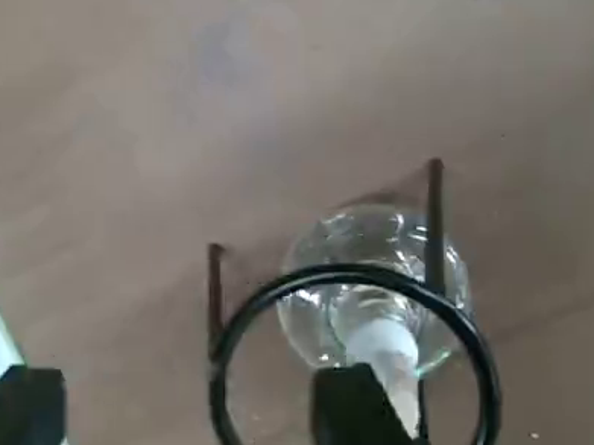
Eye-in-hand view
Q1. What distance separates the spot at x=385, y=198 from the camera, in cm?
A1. ~28.1 centimeters

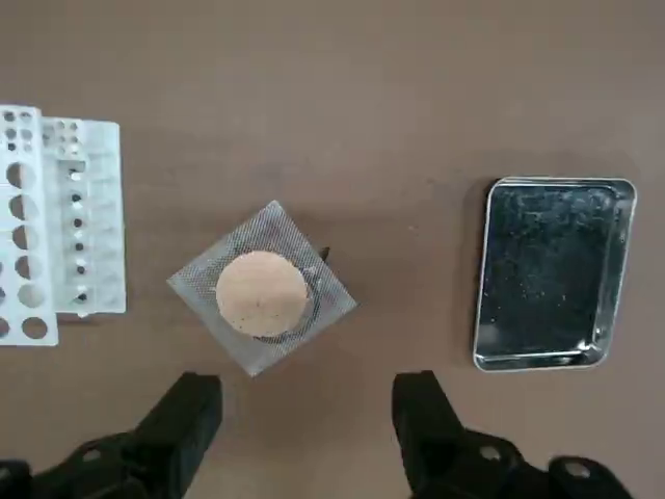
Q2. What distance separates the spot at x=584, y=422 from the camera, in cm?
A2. ~60.8 centimeters

